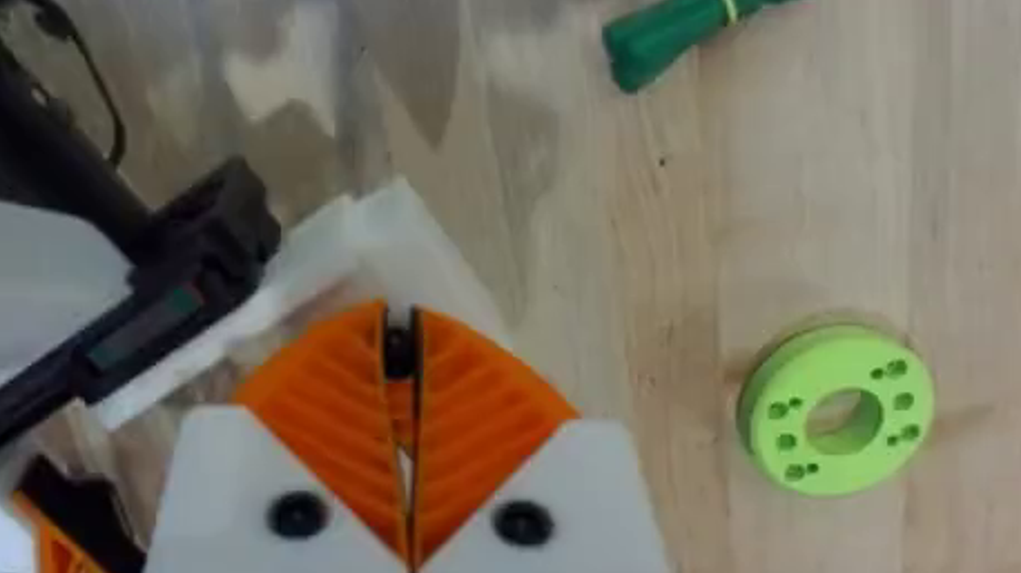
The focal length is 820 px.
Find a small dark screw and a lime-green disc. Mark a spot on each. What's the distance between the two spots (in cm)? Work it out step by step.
Small dark screw: pixel (524, 525), depth ≈ 13.9 cm
Lime-green disc: pixel (841, 362), depth ≈ 38.4 cm
Offset across the image ≈ 18.8 cm
Depth offset = 38.4 − 13.9 = 24.5 cm
Total distance = √(offset across the image² + depth offset²) = √(18.8² + 24.5²) = 30.9 cm
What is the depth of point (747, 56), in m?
0.347
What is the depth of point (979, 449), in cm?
42.8
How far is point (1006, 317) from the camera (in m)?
0.399
